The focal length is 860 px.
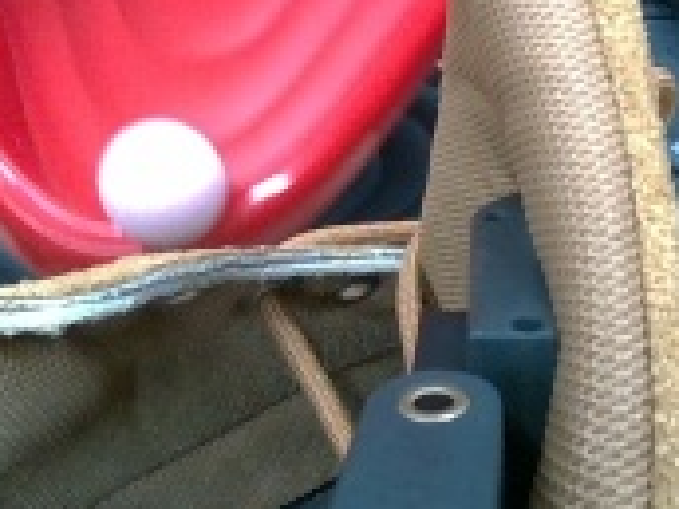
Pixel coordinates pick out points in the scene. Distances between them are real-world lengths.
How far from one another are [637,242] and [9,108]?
0.225 meters

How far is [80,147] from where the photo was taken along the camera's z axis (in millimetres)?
260

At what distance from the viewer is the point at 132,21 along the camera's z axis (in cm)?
27.4

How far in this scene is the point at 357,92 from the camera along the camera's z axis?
24.8 centimetres

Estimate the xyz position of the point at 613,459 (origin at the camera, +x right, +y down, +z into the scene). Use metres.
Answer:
(0.024, 0.018, 0.072)

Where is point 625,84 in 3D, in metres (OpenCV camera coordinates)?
(0.030, -0.018, 0.085)

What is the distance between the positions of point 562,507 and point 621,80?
0.141 feet

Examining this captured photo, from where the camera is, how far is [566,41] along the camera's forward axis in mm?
88

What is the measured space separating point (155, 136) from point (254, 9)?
6.2 centimetres

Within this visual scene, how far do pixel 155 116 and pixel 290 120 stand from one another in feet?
0.132

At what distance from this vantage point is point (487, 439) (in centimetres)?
6.7

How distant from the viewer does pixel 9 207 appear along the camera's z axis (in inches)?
9.85

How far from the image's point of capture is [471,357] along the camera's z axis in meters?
0.081

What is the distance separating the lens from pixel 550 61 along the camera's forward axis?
88mm

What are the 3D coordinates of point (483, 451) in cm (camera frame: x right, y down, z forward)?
(1.1, 1.5, 6.6)

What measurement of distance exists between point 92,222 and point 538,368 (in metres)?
0.188

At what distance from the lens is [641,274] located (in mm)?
79
